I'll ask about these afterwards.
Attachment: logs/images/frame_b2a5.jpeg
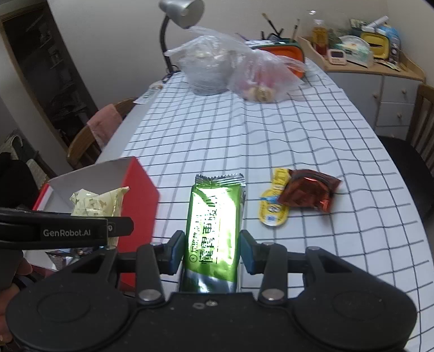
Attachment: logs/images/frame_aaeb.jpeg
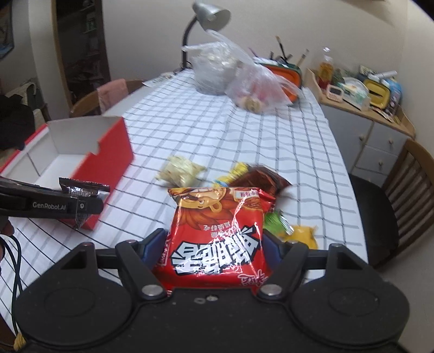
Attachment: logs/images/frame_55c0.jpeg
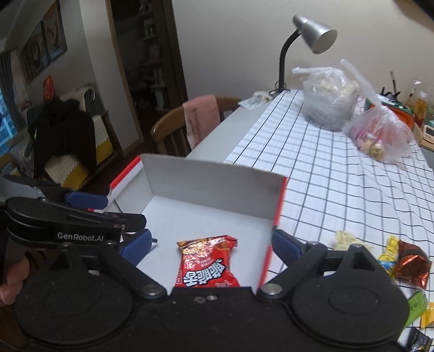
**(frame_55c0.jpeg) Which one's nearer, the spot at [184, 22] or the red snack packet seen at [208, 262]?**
the red snack packet seen at [208, 262]

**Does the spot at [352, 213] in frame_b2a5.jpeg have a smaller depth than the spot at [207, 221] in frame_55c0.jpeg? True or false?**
true

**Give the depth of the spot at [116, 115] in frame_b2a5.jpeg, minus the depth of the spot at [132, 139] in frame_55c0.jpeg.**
-123.4 centimeters

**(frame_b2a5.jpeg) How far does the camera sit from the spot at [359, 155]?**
36.1 centimeters

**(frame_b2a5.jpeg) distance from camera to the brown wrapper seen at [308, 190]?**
29.0 centimeters

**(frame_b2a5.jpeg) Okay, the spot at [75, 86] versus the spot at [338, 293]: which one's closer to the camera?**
the spot at [338, 293]

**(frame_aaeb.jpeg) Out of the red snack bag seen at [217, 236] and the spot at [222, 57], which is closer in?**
the red snack bag seen at [217, 236]

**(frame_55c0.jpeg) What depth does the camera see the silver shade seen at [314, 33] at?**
48.3 centimeters

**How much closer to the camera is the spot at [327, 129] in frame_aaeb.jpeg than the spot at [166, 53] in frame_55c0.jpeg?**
163.0 centimeters

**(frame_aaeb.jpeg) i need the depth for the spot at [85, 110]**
74.2 centimeters

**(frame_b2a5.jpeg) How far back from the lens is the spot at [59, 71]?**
223.1 centimeters

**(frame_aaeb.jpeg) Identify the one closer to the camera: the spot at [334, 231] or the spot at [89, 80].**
the spot at [334, 231]

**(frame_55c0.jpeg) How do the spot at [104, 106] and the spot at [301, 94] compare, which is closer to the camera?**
the spot at [301, 94]

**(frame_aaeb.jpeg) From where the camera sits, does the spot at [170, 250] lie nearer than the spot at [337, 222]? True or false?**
true

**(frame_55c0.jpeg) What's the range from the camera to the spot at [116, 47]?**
149.9 centimeters

